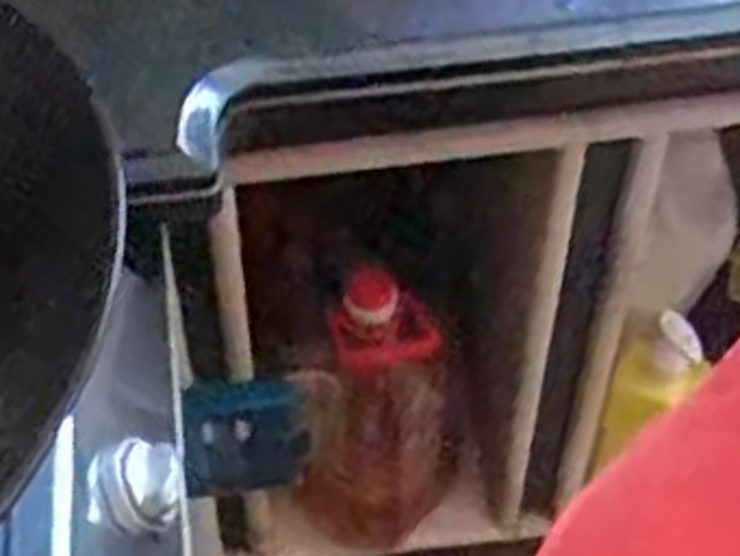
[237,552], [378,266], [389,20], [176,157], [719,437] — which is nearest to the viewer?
[719,437]

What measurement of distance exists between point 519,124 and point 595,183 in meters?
0.183

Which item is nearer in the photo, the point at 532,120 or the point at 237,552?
the point at 532,120

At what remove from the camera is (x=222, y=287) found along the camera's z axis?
39.41 inches

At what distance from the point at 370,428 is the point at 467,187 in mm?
271

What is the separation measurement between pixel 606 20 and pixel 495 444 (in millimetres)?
532

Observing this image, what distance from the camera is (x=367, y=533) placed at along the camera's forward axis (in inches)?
51.80

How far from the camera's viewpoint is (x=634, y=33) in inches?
32.62

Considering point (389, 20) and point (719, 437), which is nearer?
point (719, 437)

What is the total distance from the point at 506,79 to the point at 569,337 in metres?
0.400

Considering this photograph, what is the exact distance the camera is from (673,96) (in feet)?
2.944

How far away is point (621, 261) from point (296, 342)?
0.954ft

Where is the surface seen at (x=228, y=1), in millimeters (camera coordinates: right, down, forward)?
(-99, -196, 905)

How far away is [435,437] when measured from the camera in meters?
1.239

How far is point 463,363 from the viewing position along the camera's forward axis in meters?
1.178

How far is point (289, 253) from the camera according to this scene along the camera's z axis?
113.9 cm

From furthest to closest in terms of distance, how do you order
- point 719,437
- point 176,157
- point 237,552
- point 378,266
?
point 237,552, point 378,266, point 176,157, point 719,437

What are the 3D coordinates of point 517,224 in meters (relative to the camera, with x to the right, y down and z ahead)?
(0.121, -0.044, 1.088)

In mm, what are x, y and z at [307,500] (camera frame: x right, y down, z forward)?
(-62, 217, 1269)

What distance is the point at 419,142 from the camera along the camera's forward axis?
90.5 cm

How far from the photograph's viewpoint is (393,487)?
1.269 m

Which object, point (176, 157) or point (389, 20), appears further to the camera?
point (389, 20)

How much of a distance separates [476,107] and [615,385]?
44.5cm
